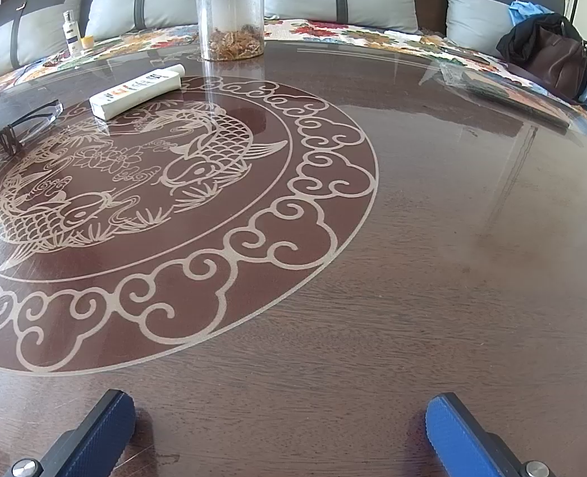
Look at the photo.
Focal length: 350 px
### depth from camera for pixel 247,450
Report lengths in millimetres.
Roughly 96 mm.

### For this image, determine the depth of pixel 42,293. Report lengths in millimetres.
Roughly 136 mm.

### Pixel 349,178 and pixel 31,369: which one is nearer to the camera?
Pixel 31,369.

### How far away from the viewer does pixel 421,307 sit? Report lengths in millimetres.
Roughly 139 mm.

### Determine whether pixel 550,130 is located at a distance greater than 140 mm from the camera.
Yes.

